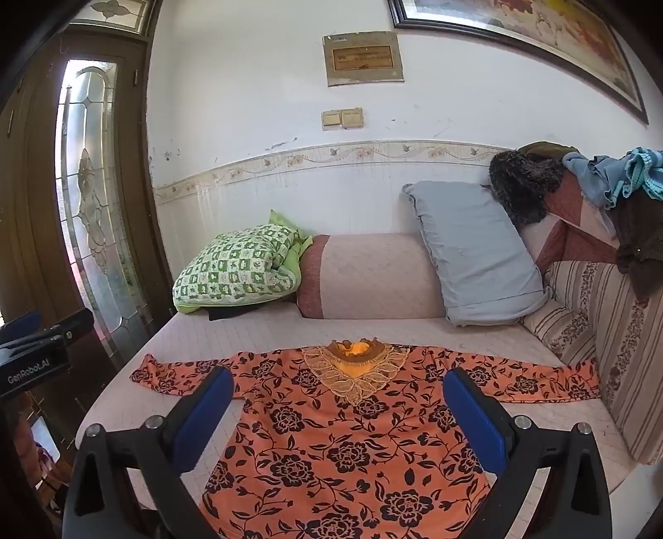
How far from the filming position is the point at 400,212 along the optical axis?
3.286 feet

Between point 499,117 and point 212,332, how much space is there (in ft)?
4.664

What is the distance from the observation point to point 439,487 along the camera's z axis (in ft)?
0.963

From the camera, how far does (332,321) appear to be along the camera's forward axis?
2.735 feet

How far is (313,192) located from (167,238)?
86.3 centimetres

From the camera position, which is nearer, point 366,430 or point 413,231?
point 366,430

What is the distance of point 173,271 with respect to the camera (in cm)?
123.4

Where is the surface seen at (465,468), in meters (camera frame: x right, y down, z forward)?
(0.221, 0.302, 0.316)

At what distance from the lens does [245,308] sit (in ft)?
2.875

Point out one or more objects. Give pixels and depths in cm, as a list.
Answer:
- pink quilted mattress (265, 331): 77.4 cm
- bolster (373, 275): 82.8 cm
- orange floral blouse (348, 447): 39.8 cm

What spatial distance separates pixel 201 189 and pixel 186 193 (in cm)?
10.6

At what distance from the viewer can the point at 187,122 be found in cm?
93.1

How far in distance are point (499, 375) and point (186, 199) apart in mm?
1493

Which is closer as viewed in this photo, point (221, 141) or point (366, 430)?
point (366, 430)

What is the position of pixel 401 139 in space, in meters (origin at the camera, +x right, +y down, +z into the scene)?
(0.265, -0.612, 0.878)

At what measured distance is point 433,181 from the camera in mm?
871

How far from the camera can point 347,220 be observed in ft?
3.454

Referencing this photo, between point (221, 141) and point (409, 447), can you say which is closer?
point (409, 447)
